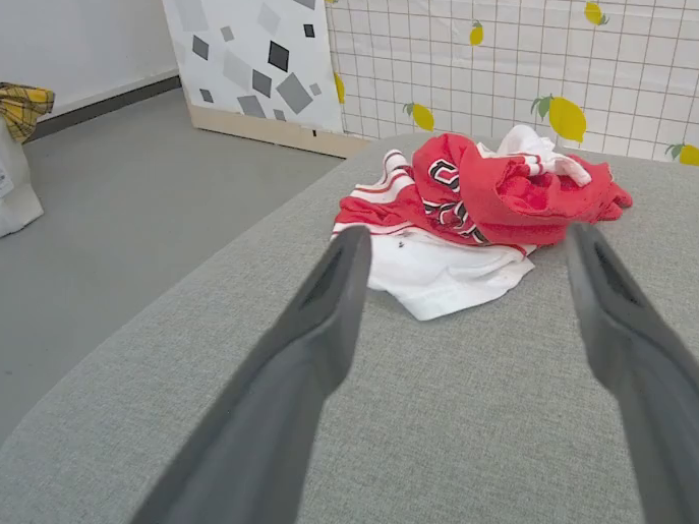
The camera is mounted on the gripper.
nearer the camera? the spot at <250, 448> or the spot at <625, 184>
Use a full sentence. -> Between the spot at <250, 448> and the spot at <625, 184>, the one that comes first in depth is the spot at <250, 448>.
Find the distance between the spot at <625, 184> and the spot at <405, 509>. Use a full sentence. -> The distance from the spot at <625, 184> to the spot at <405, 509> is 0.334m.
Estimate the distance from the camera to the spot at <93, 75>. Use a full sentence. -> As far as I can tell, the spot at <93, 75> is 1.722m from the camera.
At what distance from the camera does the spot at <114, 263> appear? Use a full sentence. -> The spot at <114, 263> sits 1.118m from the camera.
